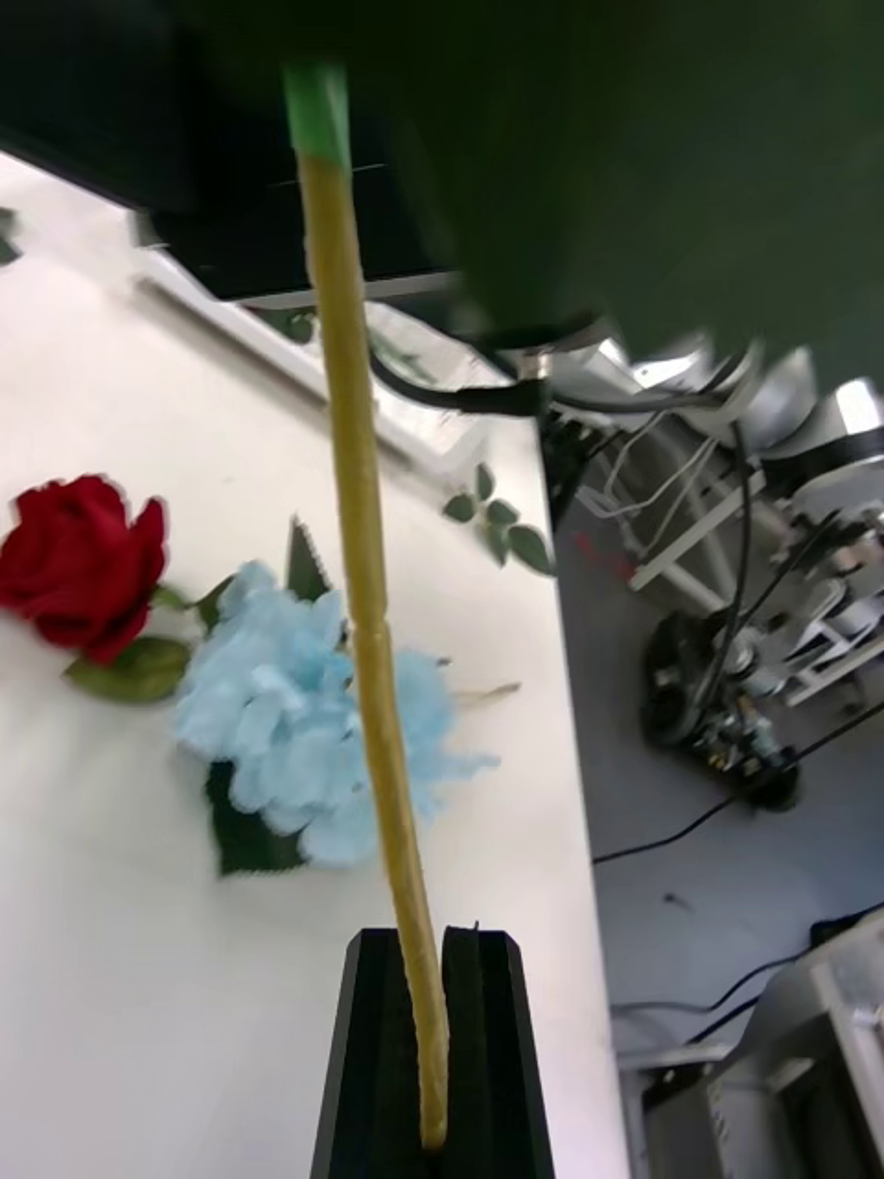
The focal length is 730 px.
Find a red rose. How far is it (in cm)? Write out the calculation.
Location: (78, 566)
Edges: (53, 642), (108, 483)
Apparent size = √((108 − 53)² + (642 − 483)²) = 168 px
True size ≈ 8.5 cm
Distance = focal length × true size / apparent size = 730 × 8.5 / 168 = 36.9 cm
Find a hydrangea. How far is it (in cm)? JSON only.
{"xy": [277, 689], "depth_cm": 33.7}
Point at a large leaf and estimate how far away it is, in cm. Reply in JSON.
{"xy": [238, 840], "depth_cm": 36.4}
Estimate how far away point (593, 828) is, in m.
1.854
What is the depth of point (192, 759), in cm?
37.9
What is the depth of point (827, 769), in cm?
309.6
